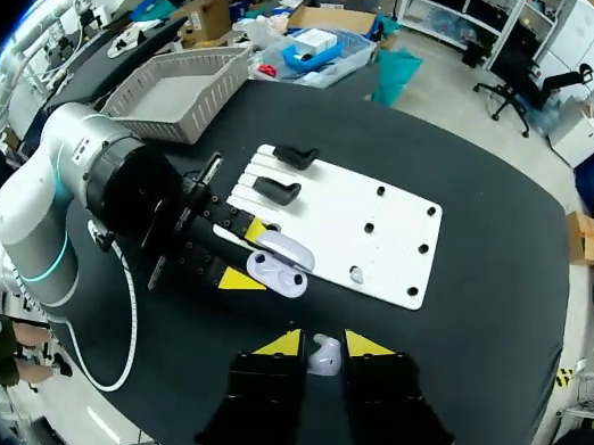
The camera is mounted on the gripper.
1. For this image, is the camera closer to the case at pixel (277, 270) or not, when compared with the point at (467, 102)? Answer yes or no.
Yes.
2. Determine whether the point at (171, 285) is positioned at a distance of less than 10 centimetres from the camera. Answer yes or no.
No.
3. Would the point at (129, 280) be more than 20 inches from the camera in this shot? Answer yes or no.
No.
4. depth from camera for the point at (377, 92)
Roughly 118.9 centimetres.
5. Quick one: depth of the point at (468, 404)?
Roughly 20.4 centimetres.
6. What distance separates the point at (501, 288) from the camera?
Roughly 26.3 centimetres.
